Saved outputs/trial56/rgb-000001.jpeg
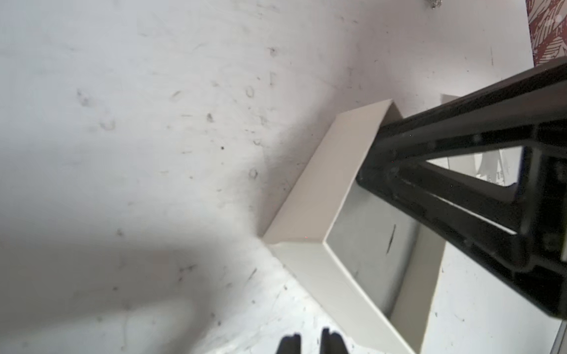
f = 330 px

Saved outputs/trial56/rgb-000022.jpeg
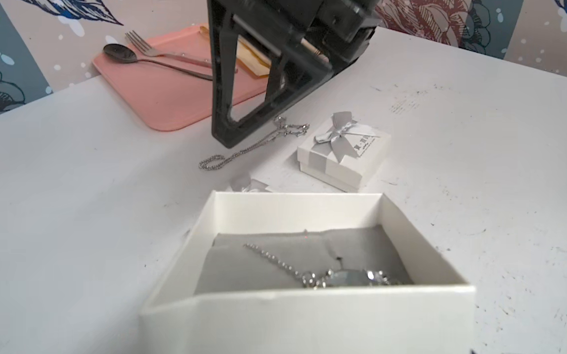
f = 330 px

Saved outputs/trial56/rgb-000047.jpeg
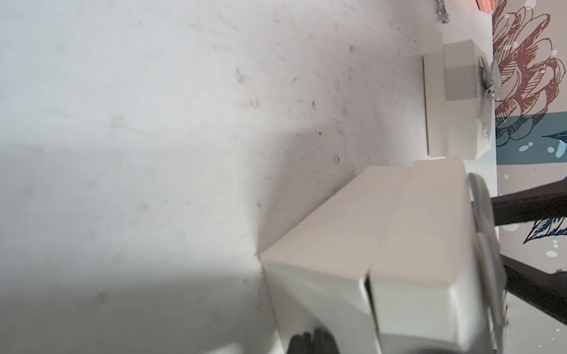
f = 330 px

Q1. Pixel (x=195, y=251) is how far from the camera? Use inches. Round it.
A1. 3 in

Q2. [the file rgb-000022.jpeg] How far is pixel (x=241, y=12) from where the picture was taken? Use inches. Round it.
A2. 6 in

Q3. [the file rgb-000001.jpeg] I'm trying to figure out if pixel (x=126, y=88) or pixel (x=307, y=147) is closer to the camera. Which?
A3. Pixel (x=126, y=88)

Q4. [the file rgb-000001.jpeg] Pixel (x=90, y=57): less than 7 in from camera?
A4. Yes

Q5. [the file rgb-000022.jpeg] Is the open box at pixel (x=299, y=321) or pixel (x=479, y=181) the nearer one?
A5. The open box at pixel (x=299, y=321)

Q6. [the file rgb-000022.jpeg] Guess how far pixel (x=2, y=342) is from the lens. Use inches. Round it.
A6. 10 in

